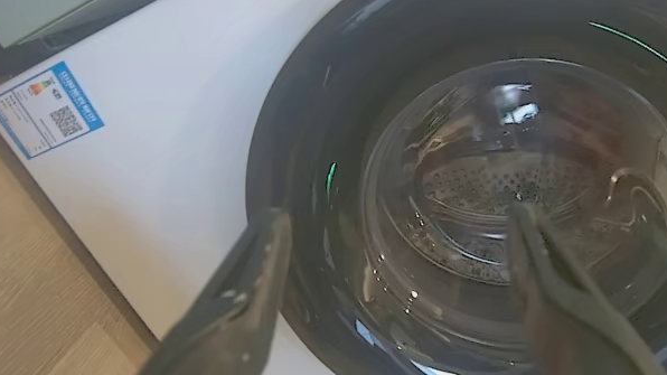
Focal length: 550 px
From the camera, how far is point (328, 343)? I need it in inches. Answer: I'd say 21.7in.
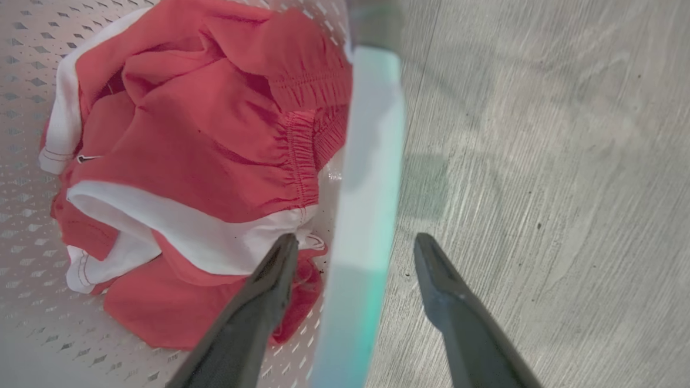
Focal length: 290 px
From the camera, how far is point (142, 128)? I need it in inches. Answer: I'd say 6.0in.
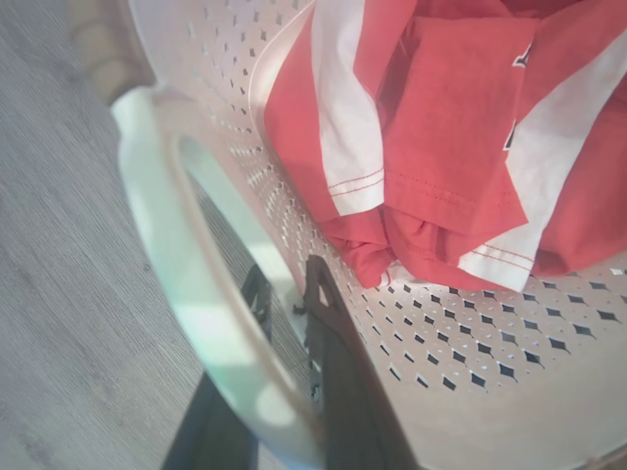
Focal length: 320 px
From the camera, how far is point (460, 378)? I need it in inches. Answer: I'd say 5.9in.
